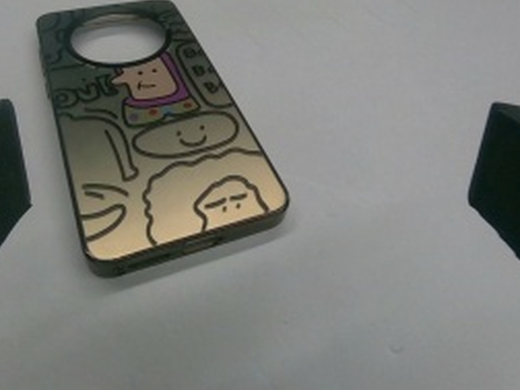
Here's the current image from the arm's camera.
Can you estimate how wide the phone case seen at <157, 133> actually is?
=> roughly 0.078 m
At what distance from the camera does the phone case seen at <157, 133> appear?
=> roughly 0.193 m
